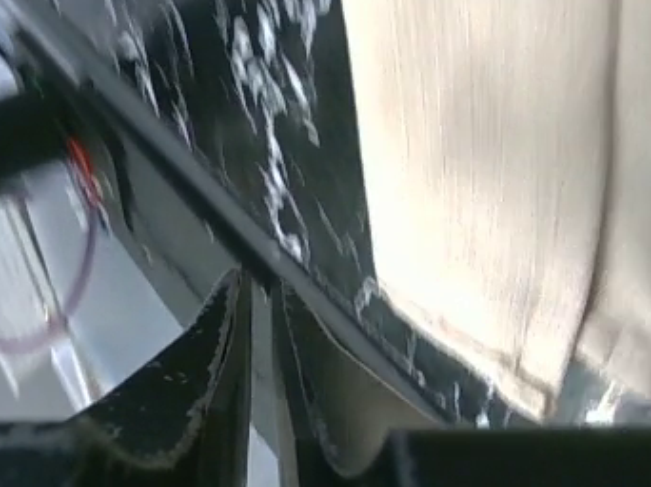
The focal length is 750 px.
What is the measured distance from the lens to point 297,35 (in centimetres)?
23.1

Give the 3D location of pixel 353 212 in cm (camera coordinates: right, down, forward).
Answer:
(0.9, -1.1, 24.7)

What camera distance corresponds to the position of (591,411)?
0.621 feet

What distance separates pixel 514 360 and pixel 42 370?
1067mm

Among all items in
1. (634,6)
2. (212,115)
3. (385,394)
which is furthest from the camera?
(212,115)

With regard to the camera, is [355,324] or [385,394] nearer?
[385,394]

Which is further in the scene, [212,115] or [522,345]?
[212,115]

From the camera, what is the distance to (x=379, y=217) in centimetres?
22.9

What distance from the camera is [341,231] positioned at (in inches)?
10.20

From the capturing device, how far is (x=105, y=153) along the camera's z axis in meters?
0.45

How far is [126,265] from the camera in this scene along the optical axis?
21.42 inches

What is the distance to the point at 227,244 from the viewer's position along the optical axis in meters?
0.36

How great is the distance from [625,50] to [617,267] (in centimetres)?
4.7

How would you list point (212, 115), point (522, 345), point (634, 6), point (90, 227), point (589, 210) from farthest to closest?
point (90, 227) > point (212, 115) > point (522, 345) > point (589, 210) > point (634, 6)

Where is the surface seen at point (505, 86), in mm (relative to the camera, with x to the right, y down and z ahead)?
(38, -34, 160)

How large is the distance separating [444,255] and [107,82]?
284 millimetres

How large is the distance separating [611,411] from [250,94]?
163 millimetres

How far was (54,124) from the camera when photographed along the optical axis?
487 millimetres

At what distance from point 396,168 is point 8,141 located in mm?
347

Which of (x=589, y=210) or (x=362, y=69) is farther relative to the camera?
(x=362, y=69)

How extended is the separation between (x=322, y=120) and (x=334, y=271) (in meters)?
0.06

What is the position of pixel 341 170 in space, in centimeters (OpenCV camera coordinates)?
(0.5, -2.4, 24.3)

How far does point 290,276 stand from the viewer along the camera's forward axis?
31.2 centimetres
